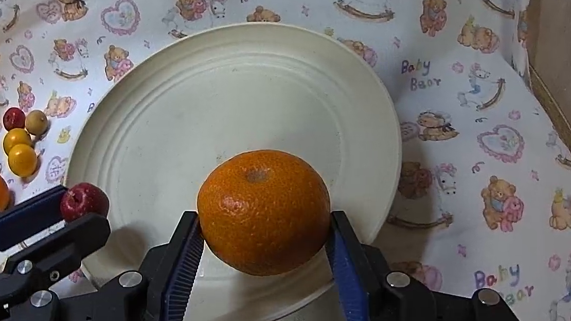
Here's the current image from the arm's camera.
Find the apple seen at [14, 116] in the image. Is the plate seen at [222, 93] to the right or left of it?
right
i need to know: does the fruit seen at [83, 199] go farther from the camera or closer to the camera when it's moved to the plate seen at [222, 93]?
farther
Assess: is the large orange seen at [263, 204] narrow enough for a finger spread of 6.6 cm?
yes
If the apple seen at [14, 116] had to go to where the fruit seen at [83, 199] is, what would the move be in the camera's left/right, up/down and forward/back directions? Report lengths in cm.
right: 16.7 cm, then down: 5.2 cm, then back: 11.4 cm
Given the location of the apple seen at [14, 116], what camera-frame translation (left/right, up/down, forward/back) would bring the large orange seen at [263, 204] to it? Report lengths in cm.
left: 25.5 cm, then up: 4.3 cm, then forward: 14.7 cm
In the picture, does the path from the plate seen at [222, 93] to the fruit seen at [83, 199] go down or up?
down
